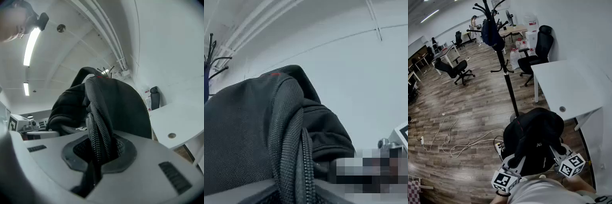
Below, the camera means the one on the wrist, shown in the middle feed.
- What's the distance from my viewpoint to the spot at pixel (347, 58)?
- 1.138 meters
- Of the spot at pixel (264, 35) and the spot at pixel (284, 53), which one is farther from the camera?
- the spot at pixel (264, 35)
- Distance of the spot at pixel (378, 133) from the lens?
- 0.828 meters
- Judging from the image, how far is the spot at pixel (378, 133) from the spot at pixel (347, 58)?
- 0.757 meters
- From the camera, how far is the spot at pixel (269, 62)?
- 1.923 meters
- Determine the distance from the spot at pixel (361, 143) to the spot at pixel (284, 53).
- 1.580 meters
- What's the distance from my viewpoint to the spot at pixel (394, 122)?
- 0.783 meters
